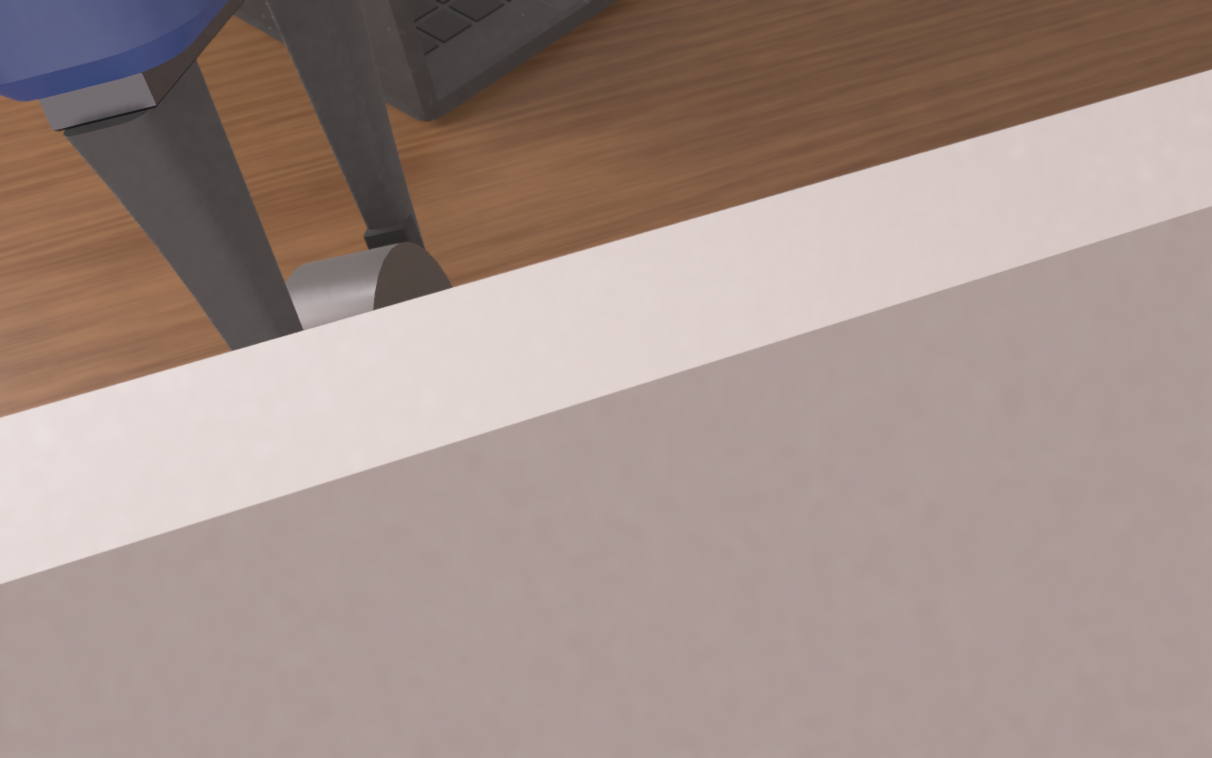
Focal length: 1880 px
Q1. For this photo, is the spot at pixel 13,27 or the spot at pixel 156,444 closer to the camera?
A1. the spot at pixel 156,444

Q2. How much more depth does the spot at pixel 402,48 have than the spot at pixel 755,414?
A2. 50.4 centimetres

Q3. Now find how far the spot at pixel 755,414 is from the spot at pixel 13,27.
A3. 12.3 centimetres

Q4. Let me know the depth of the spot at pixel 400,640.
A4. 19.2 centimetres

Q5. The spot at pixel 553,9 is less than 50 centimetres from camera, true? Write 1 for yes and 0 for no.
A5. 0

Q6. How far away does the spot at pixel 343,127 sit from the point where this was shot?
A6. 35.0 centimetres

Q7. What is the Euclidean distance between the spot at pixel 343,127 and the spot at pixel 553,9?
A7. 43.0 centimetres

